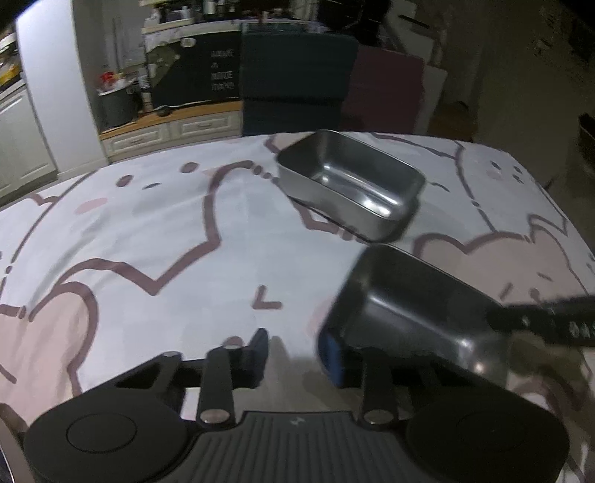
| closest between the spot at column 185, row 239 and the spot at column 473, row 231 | The spot at column 185, row 239. |
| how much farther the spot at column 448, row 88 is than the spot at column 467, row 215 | 1826 mm. |
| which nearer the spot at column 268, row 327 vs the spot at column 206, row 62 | The spot at column 268, row 327. |
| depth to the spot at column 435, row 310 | 199 mm. |
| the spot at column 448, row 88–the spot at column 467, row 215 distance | 2951 mm. |
